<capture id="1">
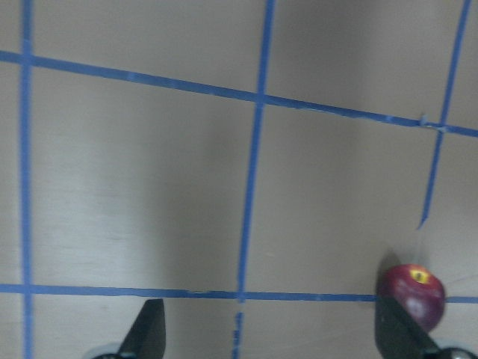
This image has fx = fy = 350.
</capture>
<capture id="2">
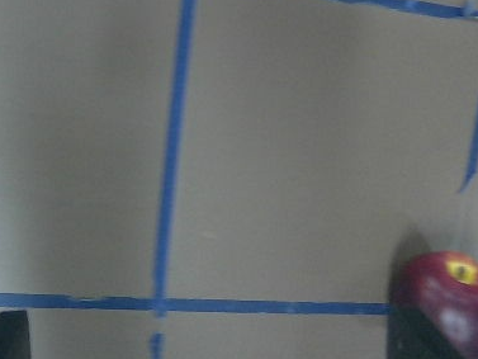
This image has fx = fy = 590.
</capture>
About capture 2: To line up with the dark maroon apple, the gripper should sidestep right.
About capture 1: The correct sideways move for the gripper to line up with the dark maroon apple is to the right.
